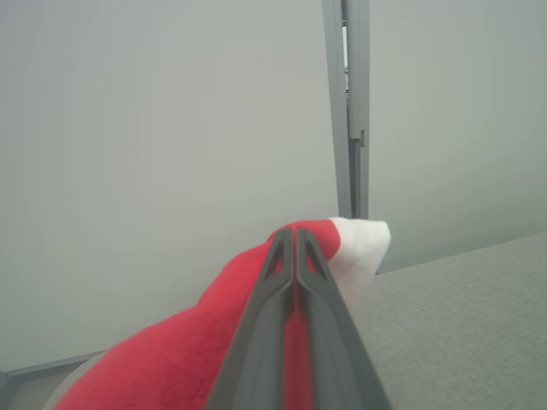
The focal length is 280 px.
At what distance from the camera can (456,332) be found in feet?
0.918

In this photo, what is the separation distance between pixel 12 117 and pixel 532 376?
0.763 m

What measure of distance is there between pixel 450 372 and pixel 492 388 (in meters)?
0.035

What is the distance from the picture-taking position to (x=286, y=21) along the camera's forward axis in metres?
0.443

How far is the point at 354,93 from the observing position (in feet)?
1.668

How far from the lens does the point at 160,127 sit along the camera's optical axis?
1.636 feet

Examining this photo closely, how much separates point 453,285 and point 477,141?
0.385 m

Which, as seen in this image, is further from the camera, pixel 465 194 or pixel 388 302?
pixel 465 194

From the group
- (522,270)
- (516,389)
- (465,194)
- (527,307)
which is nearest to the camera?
(516,389)

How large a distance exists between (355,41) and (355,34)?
0.036 ft

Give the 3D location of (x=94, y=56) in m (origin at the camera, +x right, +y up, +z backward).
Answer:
(-0.268, 0.224, -0.445)

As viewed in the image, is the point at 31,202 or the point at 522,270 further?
the point at 31,202

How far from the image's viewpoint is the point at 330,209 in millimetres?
604

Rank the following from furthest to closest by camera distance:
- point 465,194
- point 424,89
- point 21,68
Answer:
point 465,194, point 424,89, point 21,68

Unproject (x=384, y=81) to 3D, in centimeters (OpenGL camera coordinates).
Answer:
(20.4, 22.7, -50.1)

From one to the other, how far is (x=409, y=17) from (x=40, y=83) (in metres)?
0.600

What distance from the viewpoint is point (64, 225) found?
56.4 centimetres

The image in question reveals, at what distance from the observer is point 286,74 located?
47.6 cm

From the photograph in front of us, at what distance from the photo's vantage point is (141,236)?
1.942 feet

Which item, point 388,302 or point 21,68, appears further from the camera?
point 21,68

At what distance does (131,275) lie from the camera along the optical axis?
0.634 meters

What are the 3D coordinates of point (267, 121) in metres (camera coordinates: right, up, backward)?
(-0.010, 0.150, -0.509)

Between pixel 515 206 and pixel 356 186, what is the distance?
0.444m
